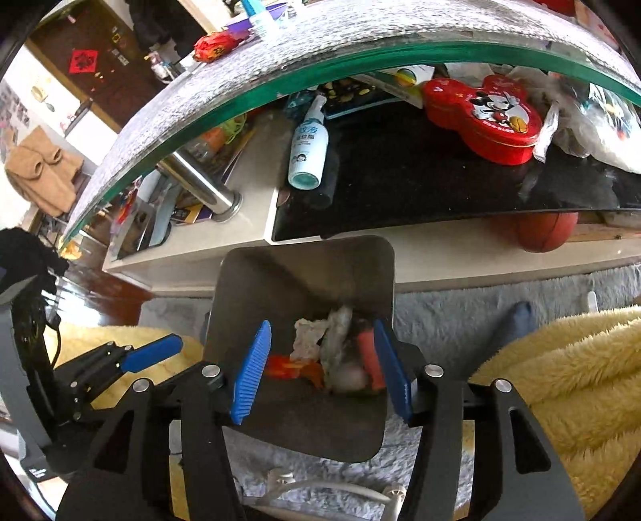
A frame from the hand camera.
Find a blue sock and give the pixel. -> <517, 317>
